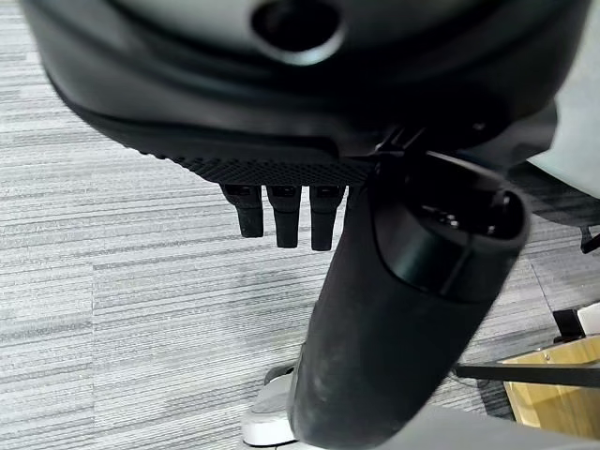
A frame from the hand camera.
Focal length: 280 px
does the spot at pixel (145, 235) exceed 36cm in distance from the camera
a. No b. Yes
b. Yes
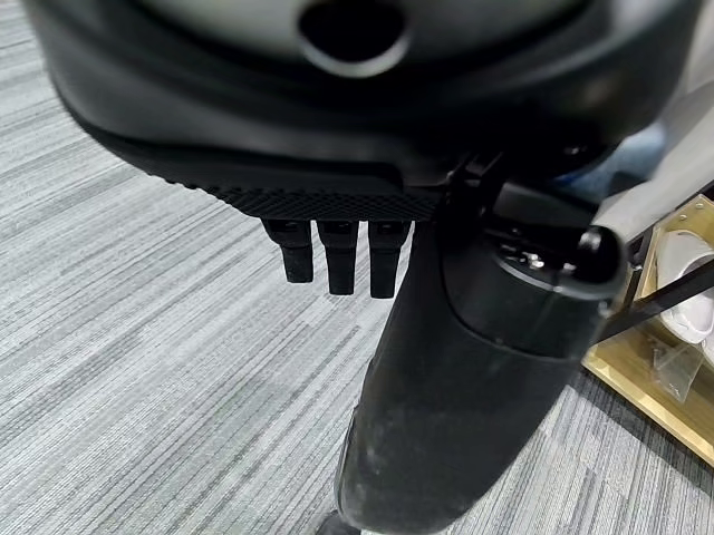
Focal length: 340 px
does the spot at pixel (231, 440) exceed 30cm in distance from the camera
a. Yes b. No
a. Yes
